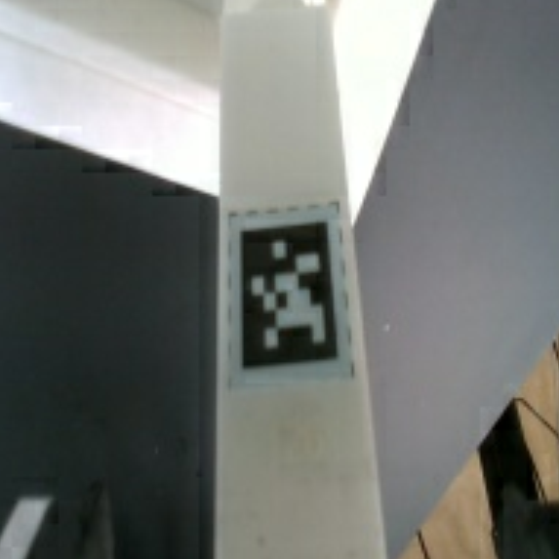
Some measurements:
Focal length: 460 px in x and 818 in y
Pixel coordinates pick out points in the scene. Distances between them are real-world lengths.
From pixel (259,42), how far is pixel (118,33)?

5.9 centimeters

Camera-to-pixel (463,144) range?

21.3 centimeters

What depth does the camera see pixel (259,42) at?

12.6 centimeters

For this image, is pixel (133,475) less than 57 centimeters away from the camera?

yep

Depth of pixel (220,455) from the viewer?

9.2 centimeters

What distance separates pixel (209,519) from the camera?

36.2 centimeters

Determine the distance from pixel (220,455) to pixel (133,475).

26.1 centimeters

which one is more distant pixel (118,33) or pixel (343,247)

pixel (118,33)

